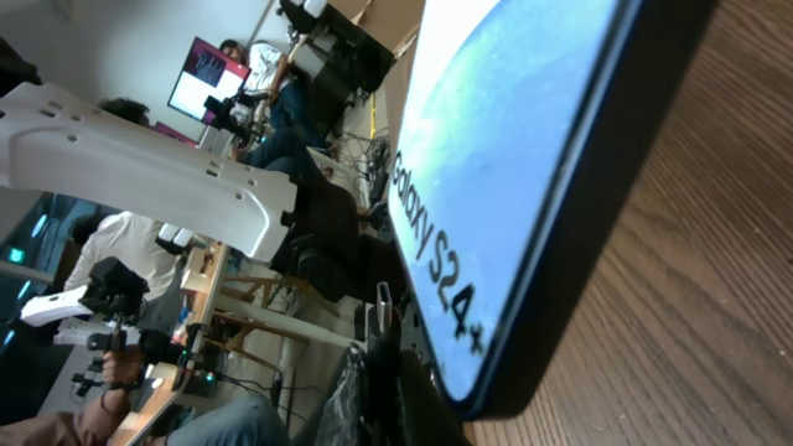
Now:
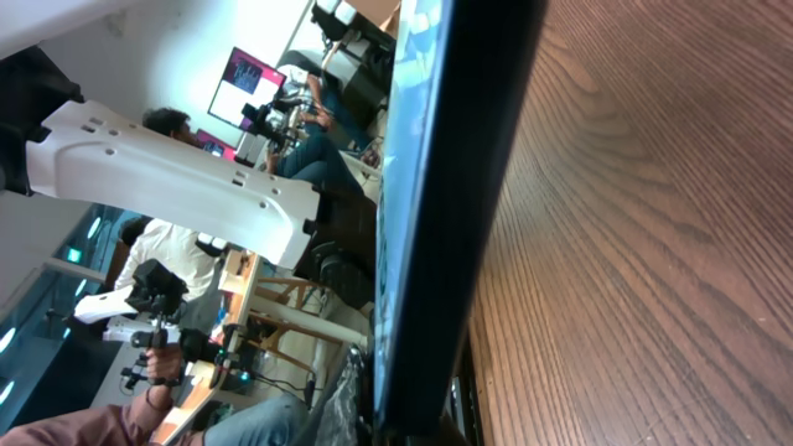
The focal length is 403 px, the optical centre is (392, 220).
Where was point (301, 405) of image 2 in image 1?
[269, 405]
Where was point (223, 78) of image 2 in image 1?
[184, 69]
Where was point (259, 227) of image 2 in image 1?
[235, 219]
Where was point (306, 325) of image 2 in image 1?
[273, 323]
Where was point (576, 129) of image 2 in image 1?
hidden
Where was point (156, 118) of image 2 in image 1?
[113, 108]
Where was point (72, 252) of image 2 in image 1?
[14, 251]
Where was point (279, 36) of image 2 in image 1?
[243, 27]
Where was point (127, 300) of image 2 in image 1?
[80, 301]
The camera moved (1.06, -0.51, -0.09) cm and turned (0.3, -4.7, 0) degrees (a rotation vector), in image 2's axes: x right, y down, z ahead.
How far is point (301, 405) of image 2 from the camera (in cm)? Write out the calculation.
Same point in image 1: (269, 405)
Lens distortion: small
Without the rotation = (269, 405) rotated by (-0.3, 4.7, 0) degrees = (304, 404)
Disparity in x = 304 - 301 = 3 px, too small to triangulate
Depth ≈ 108.2 cm
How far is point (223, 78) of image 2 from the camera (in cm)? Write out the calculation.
Same point in image 1: (184, 69)
Lens distortion: small
Without the rotation = (184, 69) rotated by (-0.3, 4.7, 0) degrees = (225, 77)
Disparity in x = 225 - 223 = 2 px, too small to triangulate
Depth ≈ 260.6 cm
